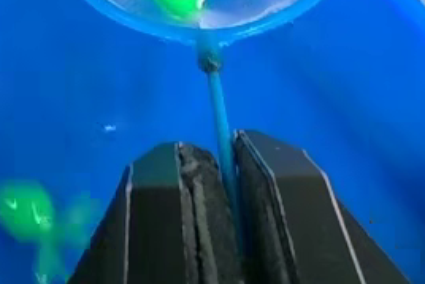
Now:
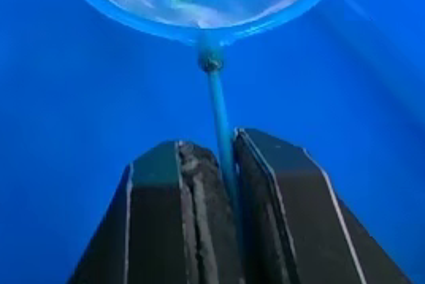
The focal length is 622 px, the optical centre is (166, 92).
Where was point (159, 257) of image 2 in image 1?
on the gripper
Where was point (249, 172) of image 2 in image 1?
on the gripper
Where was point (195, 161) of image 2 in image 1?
on the gripper
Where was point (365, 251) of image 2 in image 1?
on the gripper
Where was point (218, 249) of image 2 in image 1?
on the gripper
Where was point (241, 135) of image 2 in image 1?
on the gripper
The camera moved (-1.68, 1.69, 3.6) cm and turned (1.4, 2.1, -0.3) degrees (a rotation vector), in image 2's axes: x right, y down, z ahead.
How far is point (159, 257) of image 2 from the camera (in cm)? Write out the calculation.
Match in image 1: it moves with the camera, so can't triangulate
Depth by eye: about 6.4 cm
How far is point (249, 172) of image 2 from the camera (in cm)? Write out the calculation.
Match in image 1: it moves with the camera, so can't triangulate
Depth by eye: about 7.9 cm
